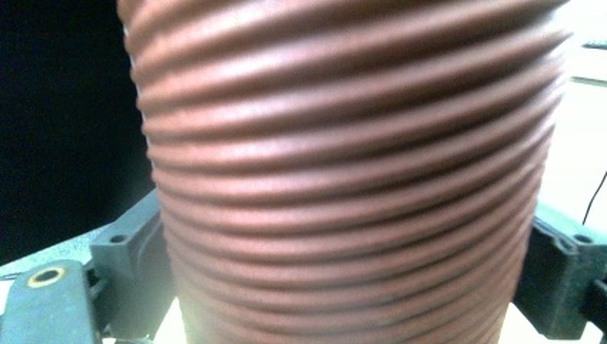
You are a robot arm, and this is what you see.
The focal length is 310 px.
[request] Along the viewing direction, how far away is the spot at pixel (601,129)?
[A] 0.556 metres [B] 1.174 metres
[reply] [B] 1.174 metres
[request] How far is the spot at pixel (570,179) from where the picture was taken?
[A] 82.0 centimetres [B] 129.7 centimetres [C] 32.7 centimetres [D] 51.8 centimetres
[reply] [B] 129.7 centimetres
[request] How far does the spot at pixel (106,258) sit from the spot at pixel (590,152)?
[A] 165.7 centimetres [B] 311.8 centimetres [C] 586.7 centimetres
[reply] [A] 165.7 centimetres
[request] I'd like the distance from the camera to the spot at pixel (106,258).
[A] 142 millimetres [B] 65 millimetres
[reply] [B] 65 millimetres
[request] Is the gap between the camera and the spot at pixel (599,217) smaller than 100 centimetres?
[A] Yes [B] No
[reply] [B] No
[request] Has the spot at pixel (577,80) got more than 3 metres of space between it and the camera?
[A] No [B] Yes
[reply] [A] No
